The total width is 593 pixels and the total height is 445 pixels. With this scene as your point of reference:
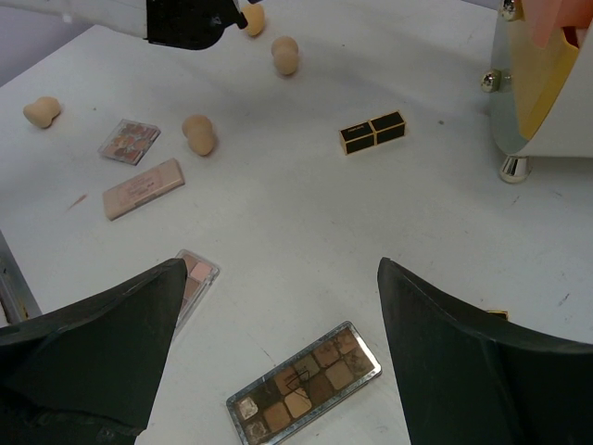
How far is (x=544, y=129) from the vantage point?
0.283m

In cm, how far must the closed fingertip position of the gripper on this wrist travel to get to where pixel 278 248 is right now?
24.0

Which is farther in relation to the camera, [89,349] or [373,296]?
[373,296]

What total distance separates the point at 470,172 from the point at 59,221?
0.511m

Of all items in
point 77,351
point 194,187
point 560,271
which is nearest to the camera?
point 77,351

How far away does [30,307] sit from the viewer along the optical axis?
1.385 ft

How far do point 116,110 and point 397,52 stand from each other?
1.434ft

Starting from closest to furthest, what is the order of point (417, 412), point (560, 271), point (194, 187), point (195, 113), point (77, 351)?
point (77, 351) → point (417, 412) → point (560, 271) → point (194, 187) → point (195, 113)

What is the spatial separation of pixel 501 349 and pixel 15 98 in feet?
2.774

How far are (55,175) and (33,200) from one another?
0.046 meters

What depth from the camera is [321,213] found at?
0.400m

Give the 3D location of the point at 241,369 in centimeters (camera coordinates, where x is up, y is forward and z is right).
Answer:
(-13.0, 33.3, -5.1)

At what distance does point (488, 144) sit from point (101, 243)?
46.8 centimetres

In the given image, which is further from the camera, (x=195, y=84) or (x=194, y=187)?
(x=195, y=84)

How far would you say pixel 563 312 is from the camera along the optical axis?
30.2 cm

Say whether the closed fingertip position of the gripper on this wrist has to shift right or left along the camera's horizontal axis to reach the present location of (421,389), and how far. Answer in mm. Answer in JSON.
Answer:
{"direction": "right", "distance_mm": 42}

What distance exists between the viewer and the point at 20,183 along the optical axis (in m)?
0.533

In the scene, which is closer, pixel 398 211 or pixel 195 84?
pixel 398 211

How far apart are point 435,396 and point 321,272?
0.895 feet

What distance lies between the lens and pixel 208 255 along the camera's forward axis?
0.402 meters

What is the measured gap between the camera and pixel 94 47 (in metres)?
0.690

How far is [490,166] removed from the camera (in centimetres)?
38.5

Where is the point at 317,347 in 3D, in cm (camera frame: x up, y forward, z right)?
(-10.7, 32.5, 1.8)

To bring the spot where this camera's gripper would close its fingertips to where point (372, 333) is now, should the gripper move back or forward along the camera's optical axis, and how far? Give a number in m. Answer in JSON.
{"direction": "forward", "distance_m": 0.176}

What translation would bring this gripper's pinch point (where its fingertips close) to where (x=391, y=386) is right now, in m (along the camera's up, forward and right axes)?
(-0.115, 0.152, 0.085)

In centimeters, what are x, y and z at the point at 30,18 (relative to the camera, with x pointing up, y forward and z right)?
(40.0, 68.7, -50.9)

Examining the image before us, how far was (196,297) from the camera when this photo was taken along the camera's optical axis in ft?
1.242
